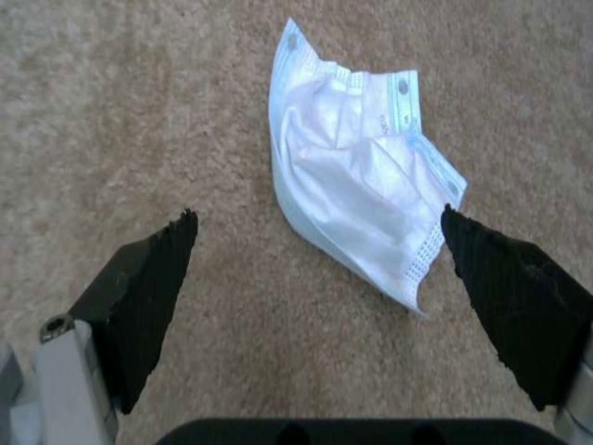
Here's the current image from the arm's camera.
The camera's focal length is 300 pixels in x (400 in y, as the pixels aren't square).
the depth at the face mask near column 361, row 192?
144 millimeters
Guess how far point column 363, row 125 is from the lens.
164 millimeters
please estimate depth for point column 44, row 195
134 millimeters
